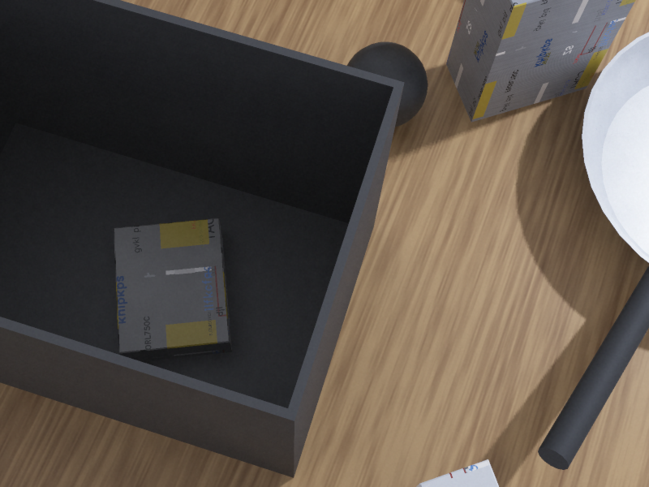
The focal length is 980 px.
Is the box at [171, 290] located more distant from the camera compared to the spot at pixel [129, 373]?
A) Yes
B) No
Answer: A) Yes
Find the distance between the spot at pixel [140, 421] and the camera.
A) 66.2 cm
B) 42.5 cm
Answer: A) 66.2 cm
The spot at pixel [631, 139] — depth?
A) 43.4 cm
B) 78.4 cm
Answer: B) 78.4 cm
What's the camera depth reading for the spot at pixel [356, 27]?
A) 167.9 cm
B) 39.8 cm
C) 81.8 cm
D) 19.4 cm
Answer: C) 81.8 cm
